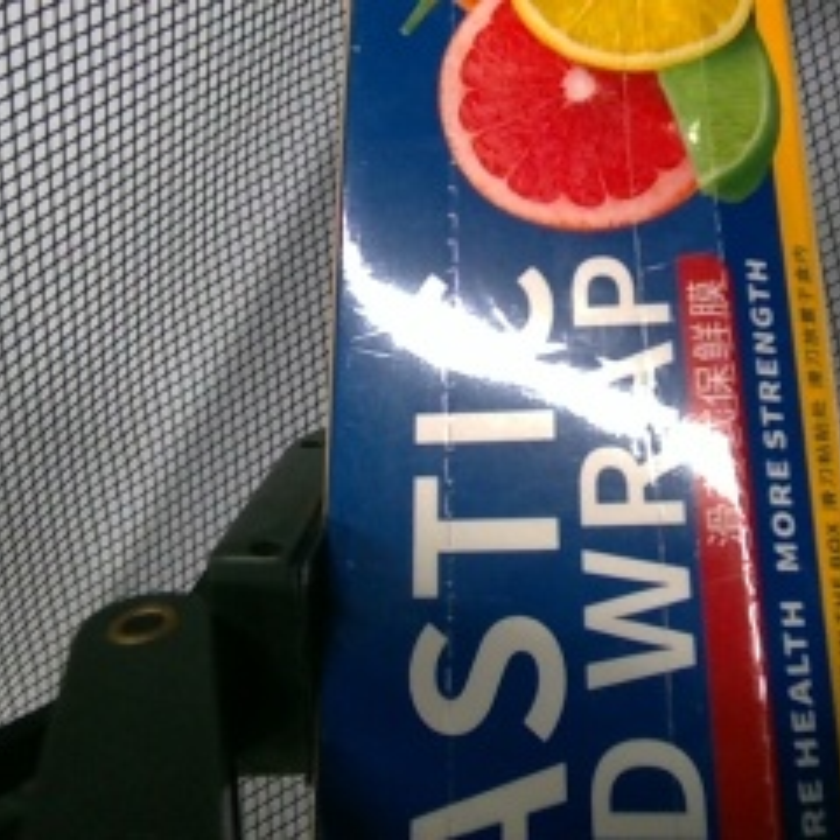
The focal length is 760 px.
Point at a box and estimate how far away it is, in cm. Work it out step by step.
Pixel: (600, 680)
Edge pixels: (330, 420), (834, 420)
Size in pixels = 834 - 330 = 504 px
Actual size ~ 5.0 cm
Depth = focal length * actual size / size in pixels = 760 * 5.0 / 504 = 7.5 cm
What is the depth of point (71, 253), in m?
0.231
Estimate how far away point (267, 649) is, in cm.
7.0
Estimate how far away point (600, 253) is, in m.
0.079
